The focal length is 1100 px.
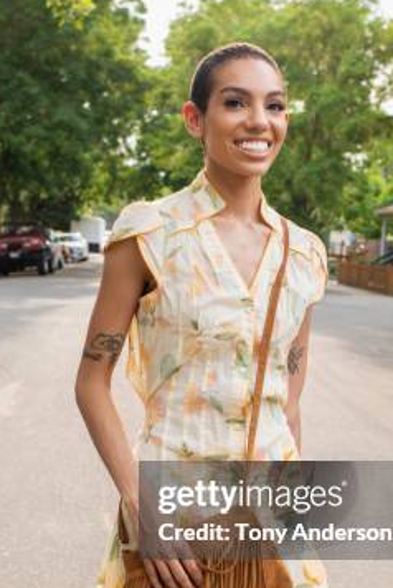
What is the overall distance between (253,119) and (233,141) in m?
0.06

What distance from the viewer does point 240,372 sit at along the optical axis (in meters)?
2.31

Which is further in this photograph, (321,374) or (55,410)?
(321,374)

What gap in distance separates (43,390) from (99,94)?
103 ft

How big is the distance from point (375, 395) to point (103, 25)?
1254 inches

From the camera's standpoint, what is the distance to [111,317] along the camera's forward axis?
2.33 m

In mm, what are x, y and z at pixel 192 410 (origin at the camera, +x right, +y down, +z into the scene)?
(-9, 244, 2305)

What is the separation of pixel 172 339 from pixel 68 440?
6.57 meters

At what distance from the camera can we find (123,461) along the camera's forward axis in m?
2.25

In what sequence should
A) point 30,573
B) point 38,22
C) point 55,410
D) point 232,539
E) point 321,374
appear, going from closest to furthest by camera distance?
point 232,539 → point 30,573 → point 55,410 → point 321,374 → point 38,22

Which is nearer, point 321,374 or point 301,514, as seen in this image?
point 301,514

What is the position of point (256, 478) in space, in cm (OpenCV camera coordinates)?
(13, 39, 233)

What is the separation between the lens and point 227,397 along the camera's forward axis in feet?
7.53

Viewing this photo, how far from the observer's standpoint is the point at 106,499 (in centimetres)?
685

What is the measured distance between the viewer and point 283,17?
46139 mm

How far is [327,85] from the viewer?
148ft

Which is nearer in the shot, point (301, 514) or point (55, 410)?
point (301, 514)

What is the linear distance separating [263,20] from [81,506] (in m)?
42.5

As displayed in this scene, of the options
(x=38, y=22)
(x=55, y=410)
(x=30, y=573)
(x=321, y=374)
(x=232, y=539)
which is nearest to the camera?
(x=232, y=539)

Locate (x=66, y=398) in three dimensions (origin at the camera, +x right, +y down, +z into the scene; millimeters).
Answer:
(-1267, 1025, 10779)

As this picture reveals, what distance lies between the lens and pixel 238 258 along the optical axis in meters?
2.38

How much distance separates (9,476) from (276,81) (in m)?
5.47

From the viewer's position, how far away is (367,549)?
6528 millimetres
